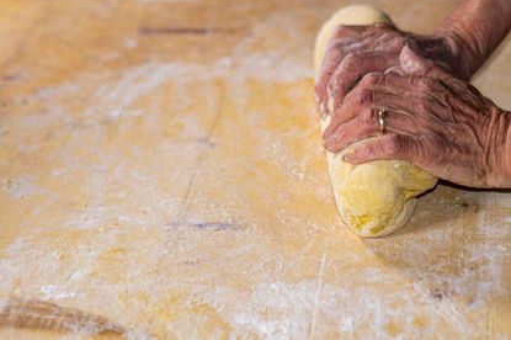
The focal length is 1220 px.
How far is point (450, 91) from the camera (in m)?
1.209
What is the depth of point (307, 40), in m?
1.507
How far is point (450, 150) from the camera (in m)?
1.177
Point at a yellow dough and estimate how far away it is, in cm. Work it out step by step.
Pixel: (371, 180)
Edge pixels: (341, 10), (383, 234)
Span in pixels = √((383 − 341)² + (234 − 10)²) = 228 px
Real span ≈ 22.0 cm
Depth = focal length × real span / span in pixels = 1220 × 22.0 / 228 = 117.7 cm
